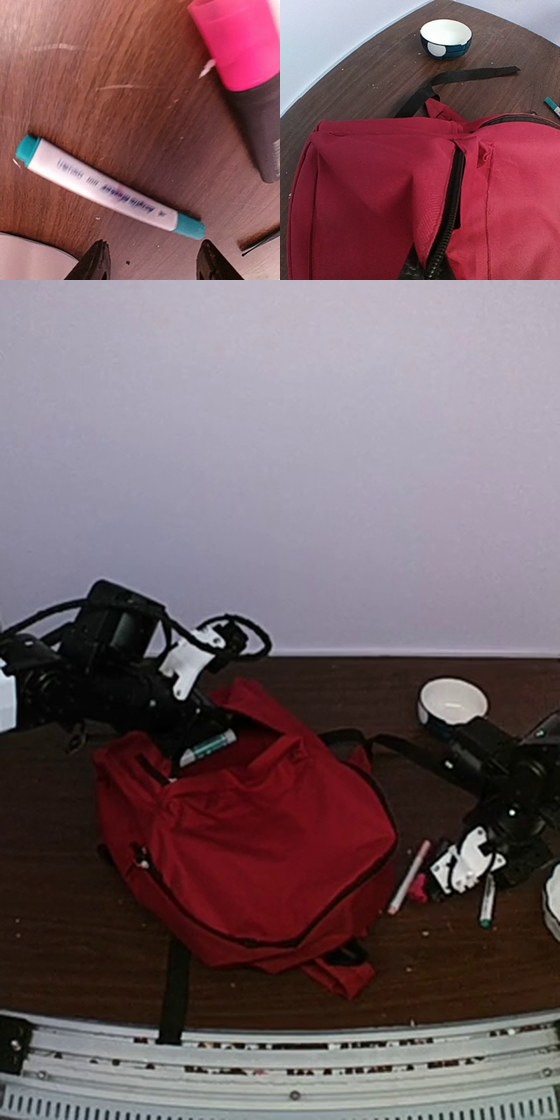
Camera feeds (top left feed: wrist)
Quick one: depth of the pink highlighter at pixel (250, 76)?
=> 6.3 centimeters
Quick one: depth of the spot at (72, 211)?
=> 11.8 centimeters
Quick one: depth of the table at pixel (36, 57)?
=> 6.7 centimeters
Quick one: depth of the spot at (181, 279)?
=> 22.0 centimeters
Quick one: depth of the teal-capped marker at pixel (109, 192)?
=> 9.9 centimeters
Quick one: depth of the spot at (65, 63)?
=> 7.0 centimeters
